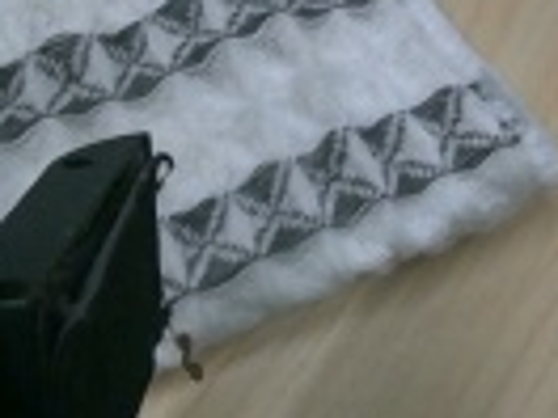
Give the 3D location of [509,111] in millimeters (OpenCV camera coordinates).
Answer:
(37, -16, 143)

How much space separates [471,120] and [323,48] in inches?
1.08

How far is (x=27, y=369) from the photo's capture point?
0.067 m

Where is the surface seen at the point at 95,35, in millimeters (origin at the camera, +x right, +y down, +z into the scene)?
(-30, -29, 152)

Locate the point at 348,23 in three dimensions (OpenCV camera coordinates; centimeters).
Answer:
(1.2, -3.2, 15.3)

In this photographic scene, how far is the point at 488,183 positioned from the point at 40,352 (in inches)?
3.45

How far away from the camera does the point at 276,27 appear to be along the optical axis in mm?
152

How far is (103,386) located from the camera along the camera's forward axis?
0.080 meters

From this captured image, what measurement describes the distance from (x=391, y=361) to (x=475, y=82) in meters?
0.047

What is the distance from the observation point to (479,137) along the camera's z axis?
5.55 inches

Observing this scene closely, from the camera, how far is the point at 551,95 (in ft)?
0.499

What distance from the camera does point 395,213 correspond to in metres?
0.136

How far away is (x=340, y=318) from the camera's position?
0.134m

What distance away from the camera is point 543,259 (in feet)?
0.454

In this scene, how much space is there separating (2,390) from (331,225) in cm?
7.3

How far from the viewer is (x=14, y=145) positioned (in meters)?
0.142
